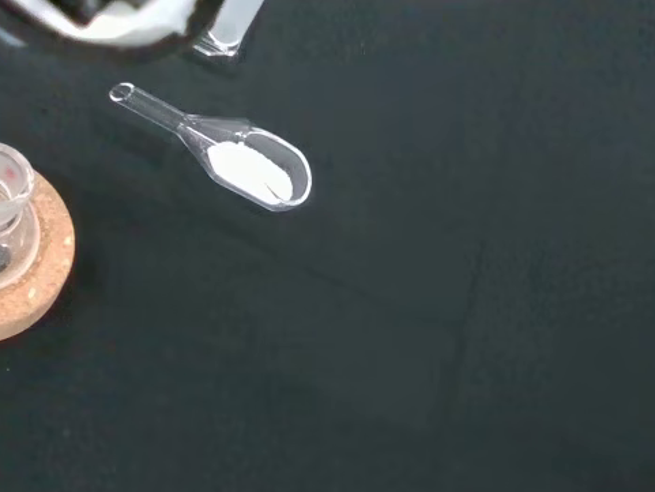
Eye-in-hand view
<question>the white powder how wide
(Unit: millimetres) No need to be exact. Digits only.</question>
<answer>21</answer>
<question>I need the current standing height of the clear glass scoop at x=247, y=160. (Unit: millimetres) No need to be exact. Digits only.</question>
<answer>19</answer>
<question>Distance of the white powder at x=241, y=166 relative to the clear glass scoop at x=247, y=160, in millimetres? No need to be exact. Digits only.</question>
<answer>5</answer>
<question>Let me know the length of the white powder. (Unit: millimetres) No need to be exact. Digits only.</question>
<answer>47</answer>
